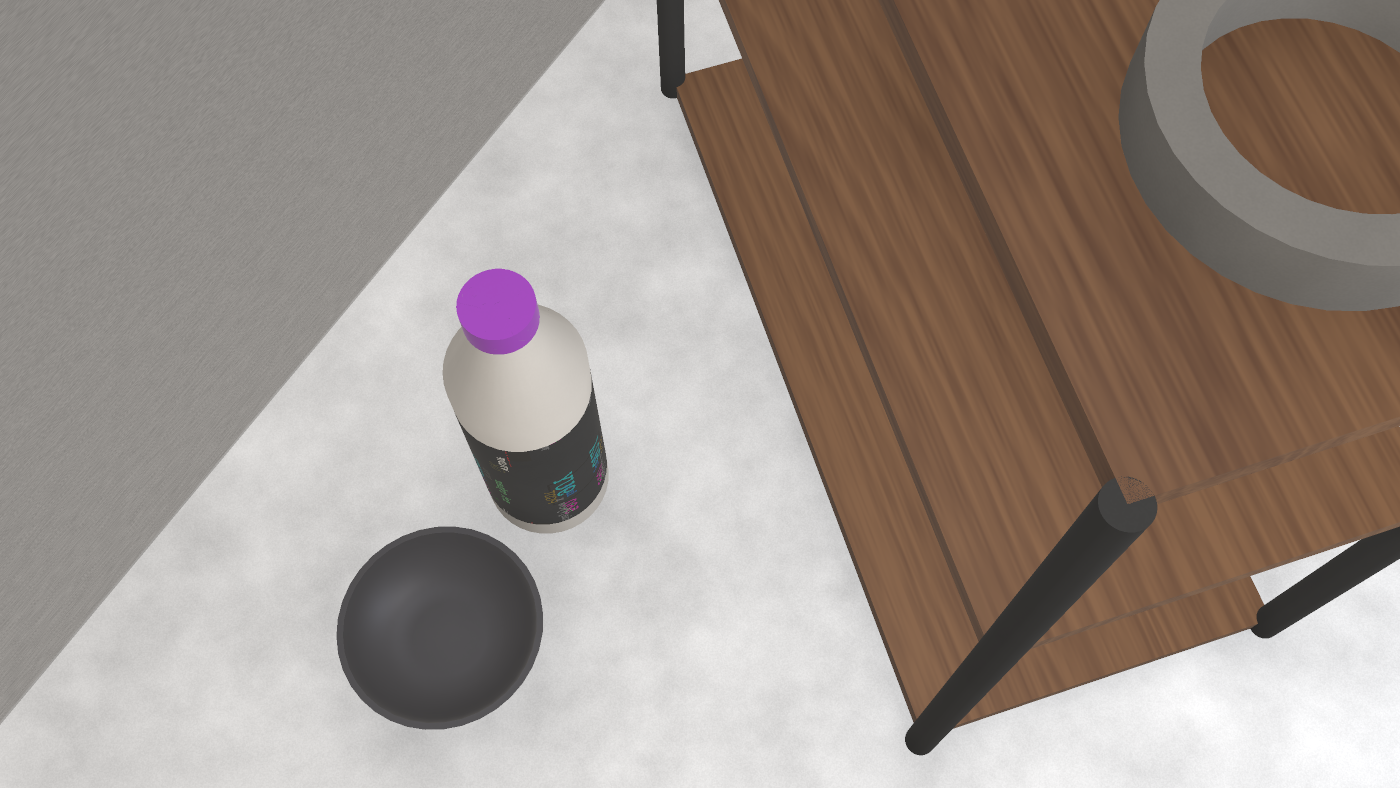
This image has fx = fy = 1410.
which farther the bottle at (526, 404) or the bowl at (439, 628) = The bowl
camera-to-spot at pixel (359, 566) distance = 69 cm
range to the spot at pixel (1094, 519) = 34 cm
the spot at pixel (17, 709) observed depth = 66 cm
